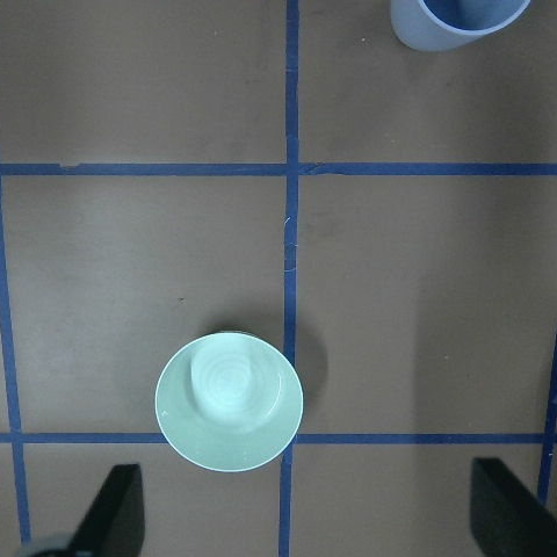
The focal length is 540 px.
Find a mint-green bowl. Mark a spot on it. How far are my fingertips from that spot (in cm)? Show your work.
Where the fingertips would meet: at (303, 472), depth ≈ 16.0 cm
Mint-green bowl: at (229, 402), depth ≈ 48.1 cm
Ahead = object depth - fingertip depth = 48.1 - 16.0 = 32.1 cm
Right of the fingertips ≈ -4.2 cm
Down from the fingertips ≈ 5.3 cm
Straight-line distance = √(ahead² + right² + down²) = √(32.1² + (-4.2)² + 5.3²) = 32.8 cm
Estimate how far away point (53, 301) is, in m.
0.463
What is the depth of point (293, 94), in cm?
43.1
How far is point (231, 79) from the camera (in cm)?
42.9
